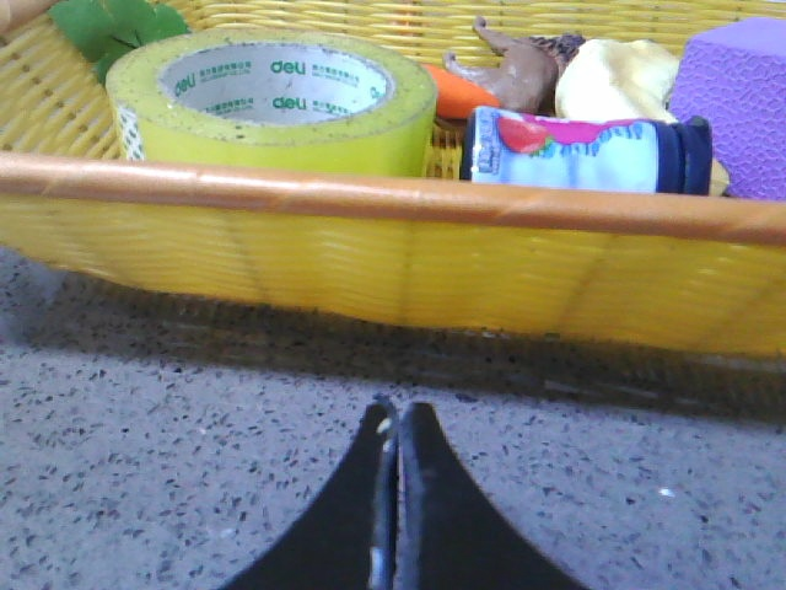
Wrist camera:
Point to the tape.

(276, 103)

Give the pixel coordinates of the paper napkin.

Paper napkin not visible

Find a purple block. Give the pixel, then the depth in inches.

(737, 103), 9.7 inches

Find the small bottle and give the pixel.

(583, 150)

